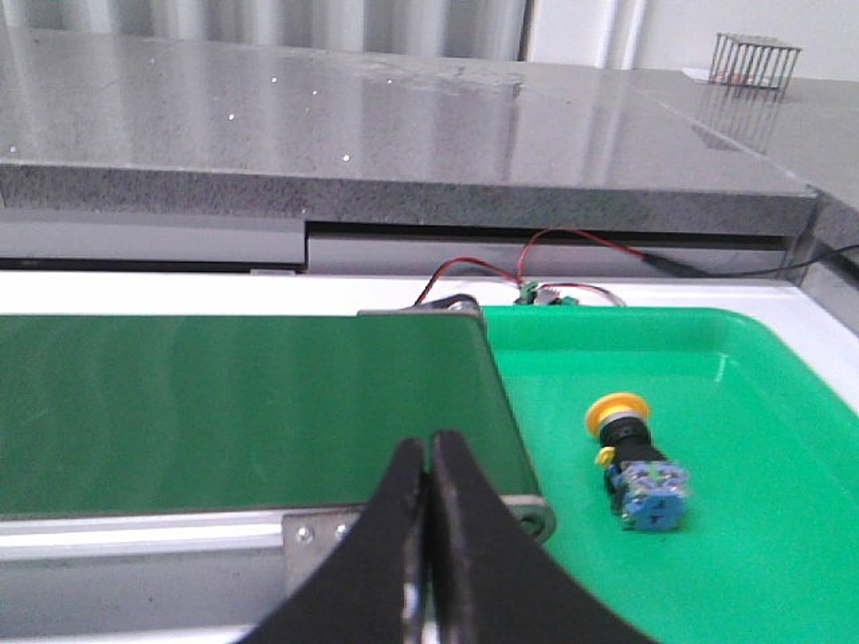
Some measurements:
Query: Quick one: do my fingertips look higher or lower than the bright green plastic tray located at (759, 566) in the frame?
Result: The fingertips are higher in the frame.
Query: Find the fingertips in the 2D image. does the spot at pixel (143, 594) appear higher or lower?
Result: In the 2D image, the spot at pixel (143, 594) appears lower than the fingertips.
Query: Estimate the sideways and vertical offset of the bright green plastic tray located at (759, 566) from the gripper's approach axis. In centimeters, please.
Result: Shift 16.4 cm to the right and 17.0 cm down.
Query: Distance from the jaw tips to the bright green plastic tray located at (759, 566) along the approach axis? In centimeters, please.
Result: Still 17.3 cm.
